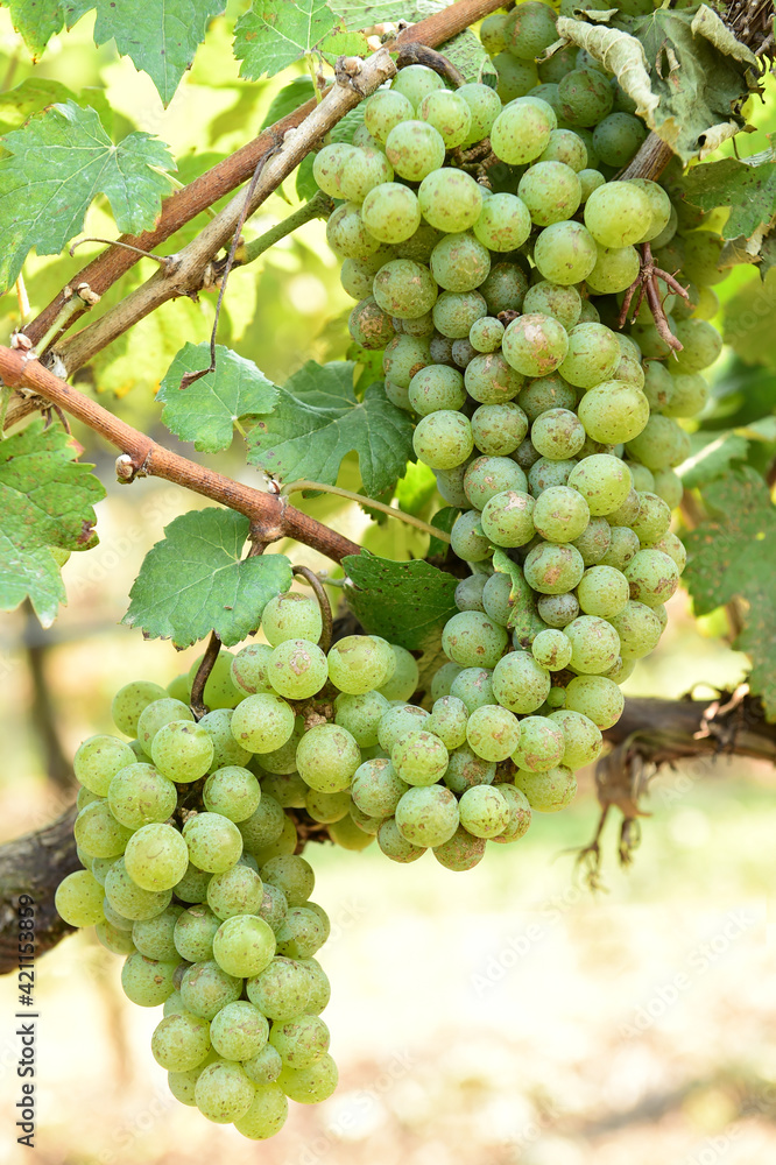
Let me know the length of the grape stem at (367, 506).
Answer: I make the grape stem at (367, 506) about 4.3 centimeters.
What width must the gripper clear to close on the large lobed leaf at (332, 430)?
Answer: About 4.1 centimeters across.
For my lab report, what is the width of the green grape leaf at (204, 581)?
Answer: Close to 4.2 centimeters.
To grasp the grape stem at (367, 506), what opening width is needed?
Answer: I'd put it at 0.3 centimeters.
